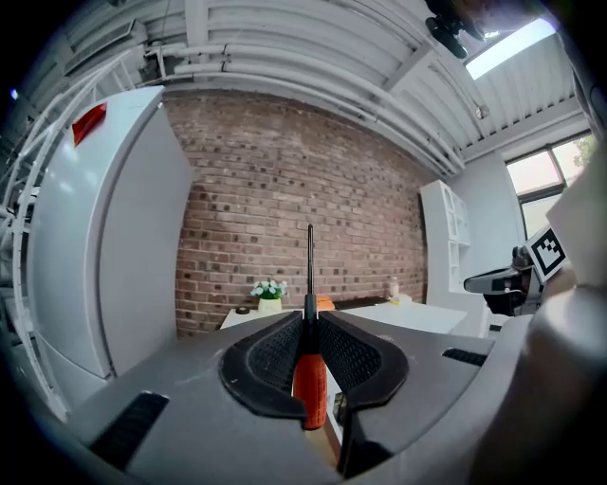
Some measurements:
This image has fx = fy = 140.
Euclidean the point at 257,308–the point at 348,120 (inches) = 73.6
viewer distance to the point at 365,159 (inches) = 47.4
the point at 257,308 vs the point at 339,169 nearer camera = point at 257,308
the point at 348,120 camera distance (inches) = 48.3
